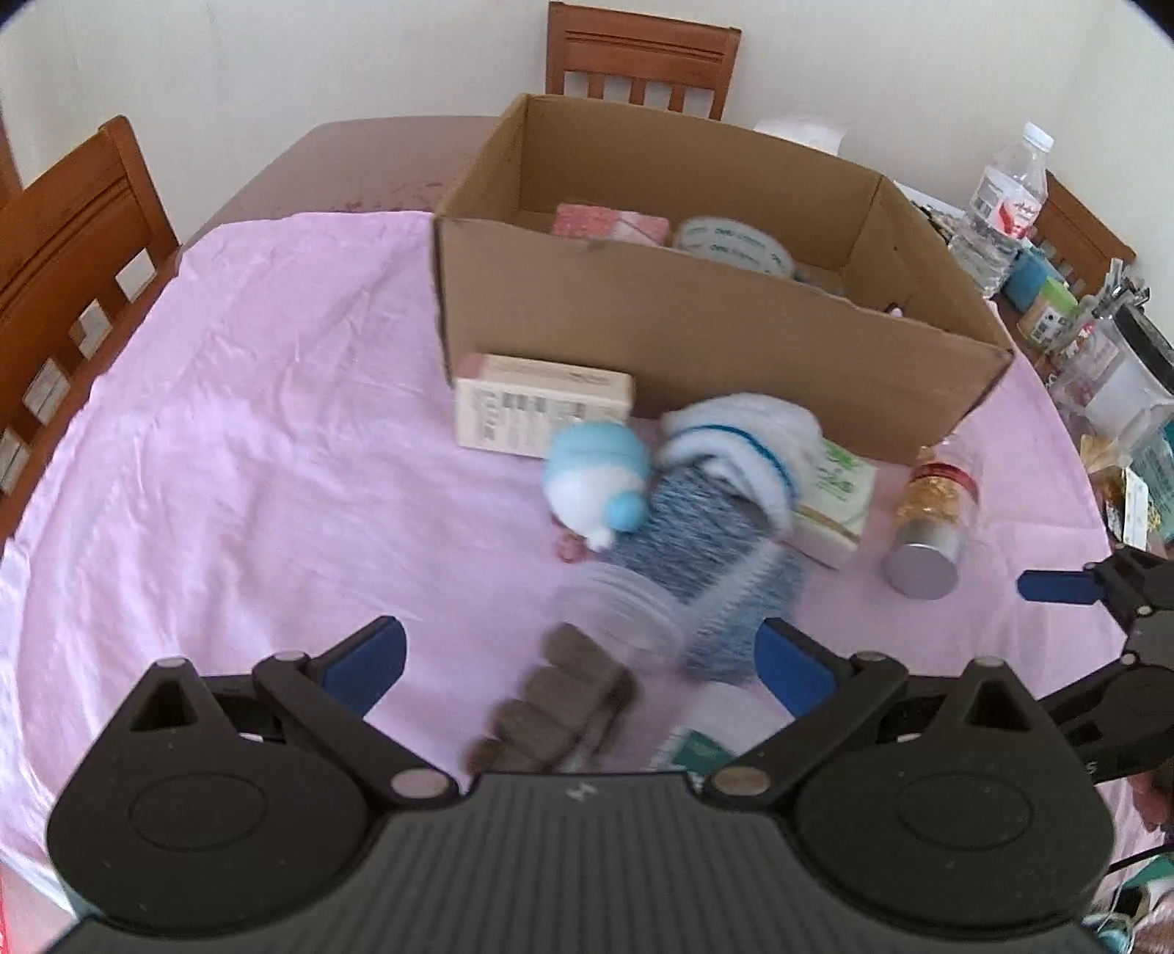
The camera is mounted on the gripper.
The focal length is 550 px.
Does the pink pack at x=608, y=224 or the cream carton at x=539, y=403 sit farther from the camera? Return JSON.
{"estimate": "pink pack"}

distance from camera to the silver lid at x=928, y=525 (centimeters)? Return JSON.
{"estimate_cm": 23}

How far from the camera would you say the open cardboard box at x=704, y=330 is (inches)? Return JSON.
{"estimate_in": 9}

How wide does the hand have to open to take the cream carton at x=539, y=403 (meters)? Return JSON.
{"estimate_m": 0.05}

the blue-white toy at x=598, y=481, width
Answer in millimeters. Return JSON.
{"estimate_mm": 44}

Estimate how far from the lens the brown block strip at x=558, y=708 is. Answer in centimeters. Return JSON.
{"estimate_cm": 16}

